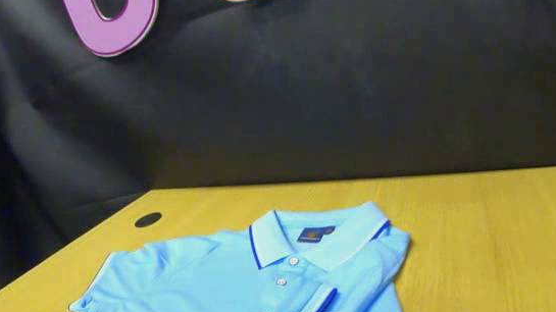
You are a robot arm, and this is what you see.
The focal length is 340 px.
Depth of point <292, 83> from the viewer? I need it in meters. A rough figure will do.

0.46m.

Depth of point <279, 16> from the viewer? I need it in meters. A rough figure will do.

0.42m.

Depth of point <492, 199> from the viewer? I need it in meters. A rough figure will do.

0.34m.

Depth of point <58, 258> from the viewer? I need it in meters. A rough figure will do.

0.45m.

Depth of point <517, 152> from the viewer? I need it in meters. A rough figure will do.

0.38m.

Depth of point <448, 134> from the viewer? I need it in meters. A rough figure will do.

0.41m.

